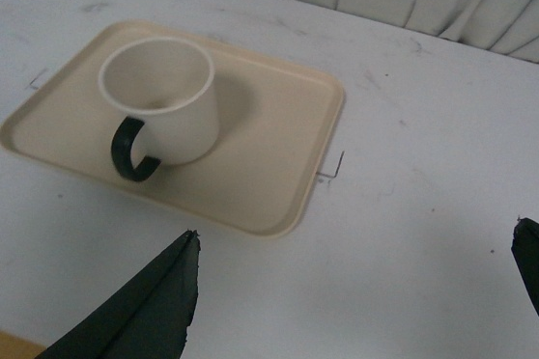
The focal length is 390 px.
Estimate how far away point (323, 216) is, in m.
0.357
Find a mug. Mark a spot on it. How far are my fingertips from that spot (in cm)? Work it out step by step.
Where the fingertips would meet: at (339, 232), depth ≈ 10.0 cm
Mug: at (157, 79), depth ≈ 37.3 cm
Ahead = object depth − fingertip depth = 37.3 − 10.0 = 27.3 cm
Right of the fingertips ≈ -15.5 cm
Down from the fingertips ≈ -8.8 cm
Distance = √(ahead² + right² + down²) = √(27.3² + (-15.5)² + (-8.8)²) = 32.6 cm
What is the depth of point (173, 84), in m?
0.389
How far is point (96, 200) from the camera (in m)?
0.338
